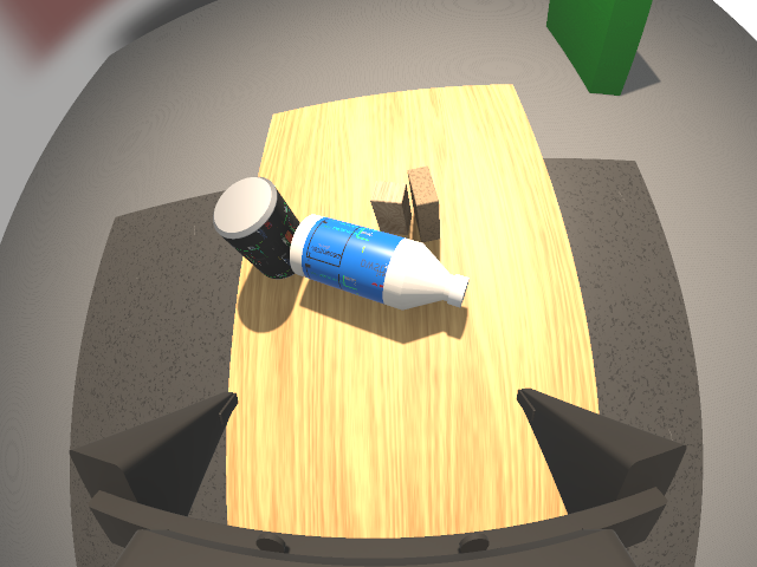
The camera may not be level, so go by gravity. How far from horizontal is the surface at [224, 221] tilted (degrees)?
Approx. 1°
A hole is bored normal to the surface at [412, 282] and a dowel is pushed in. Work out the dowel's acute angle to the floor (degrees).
Approx. 47°
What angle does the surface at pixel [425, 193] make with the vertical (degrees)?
Approx. 90°
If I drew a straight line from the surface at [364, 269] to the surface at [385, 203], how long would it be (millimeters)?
Approx. 75 mm
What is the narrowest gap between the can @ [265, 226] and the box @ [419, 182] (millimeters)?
Approx. 128 mm
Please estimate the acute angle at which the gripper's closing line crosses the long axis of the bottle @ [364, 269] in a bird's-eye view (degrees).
Approx. 23°
